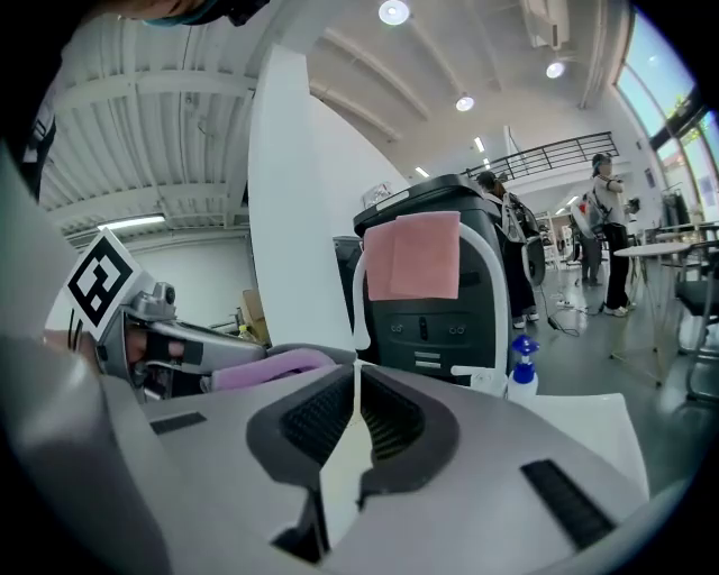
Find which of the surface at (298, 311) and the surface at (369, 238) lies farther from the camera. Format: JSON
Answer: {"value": "surface at (298, 311)"}
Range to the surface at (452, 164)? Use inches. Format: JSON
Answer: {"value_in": 168.0}
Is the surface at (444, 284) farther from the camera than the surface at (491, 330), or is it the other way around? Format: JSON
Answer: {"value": "surface at (491, 330)"}
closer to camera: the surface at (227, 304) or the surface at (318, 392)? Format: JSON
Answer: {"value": "surface at (318, 392)"}
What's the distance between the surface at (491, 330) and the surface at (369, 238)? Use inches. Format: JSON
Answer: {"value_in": 19.2}
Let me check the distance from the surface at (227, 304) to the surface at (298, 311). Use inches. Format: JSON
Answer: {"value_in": 136.4}
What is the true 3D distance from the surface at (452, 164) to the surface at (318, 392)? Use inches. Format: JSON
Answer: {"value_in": 250.0}
